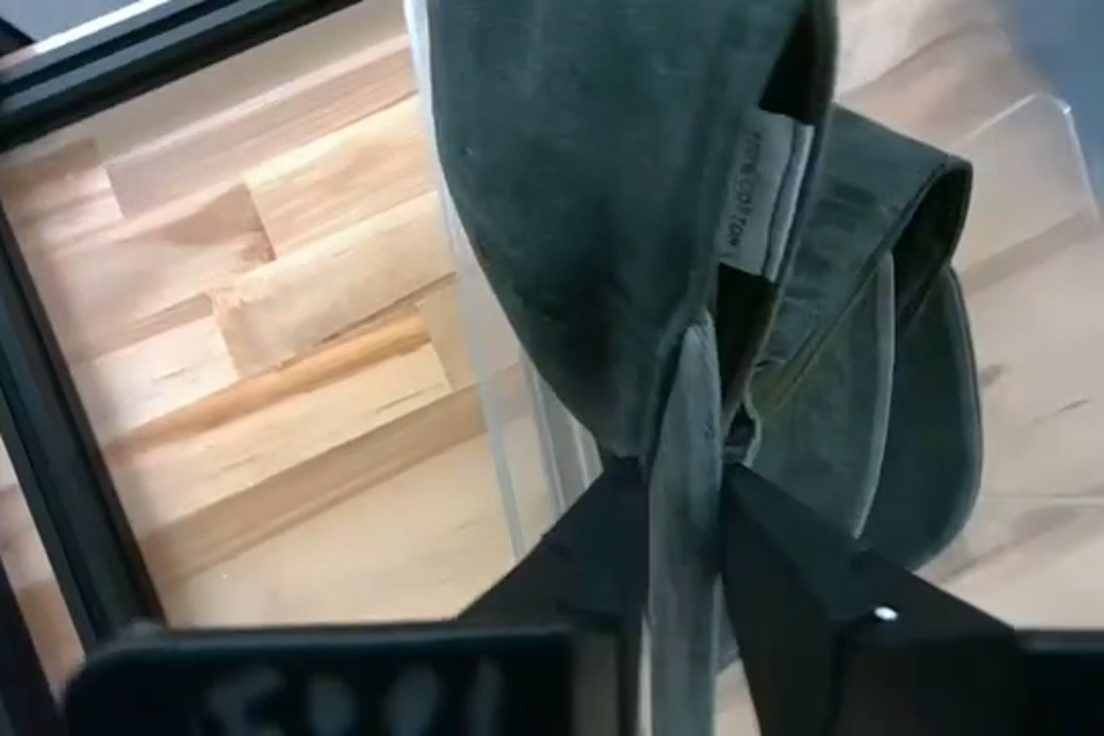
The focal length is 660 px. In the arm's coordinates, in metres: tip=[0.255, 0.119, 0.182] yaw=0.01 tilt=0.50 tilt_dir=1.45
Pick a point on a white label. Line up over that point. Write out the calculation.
White label: at (757, 195)
Where the gripper would land: (688, 491)
Offset right in the image ≈ 0.009 m
Offset up in the image ≈ 0.045 m
Image right, in the arm's axes = (cos(yaw), sin(yaw)) = (cos(0.01), sin(0.01)) = (1.000, 0.010)
Image up, in the arm's axes = (-sin(yaw), cos(yaw)) = (-0.010, 1.000)
Move = offset right * image right + offset up * image up = 0.009 * (1.000, 0.010) + 0.045 * (-0.010, 1.000) = (0.009, 0.045) m
Target = tip + move = (0.255, 0.119) + (0.009, 0.045) = (0.264, 0.164) m
Length of the move = sqrt(0.009^2 + 0.045^2) = 0.046 m
Lined up to begin with (within 0.02 m)? 0.046 >= 0.02, so no
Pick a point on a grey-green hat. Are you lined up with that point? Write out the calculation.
Grey-green hat: at (602, 225)
Where the gripper would land: (688, 491)
Offset right in the image ≈ -0.015 m
Offset up in the image ≈ 0.042 m
Image right, in the arm's axes = (cos(yaw), sin(yaw)) = (cos(0.01), sin(0.01)) = (1.000, 0.010)
Image up, in the arm's axes = (-sin(yaw), cos(yaw)) = (-0.010, 1.000)
Move = offset right * image right + offset up * image up = -0.015 * (1.000, 0.010) + 0.042 * (-0.010, 1.000) = (-0.015, 0.042) m
Target = tip + move = (0.255, 0.119) + (-0.015, 0.042) = (0.240, 0.161) m
Length of the move = sqrt((-0.015)^2 + 0.042^2) = 0.045 m
Lined up (within 0.02 m)? 0.045 >= 0.02, so no
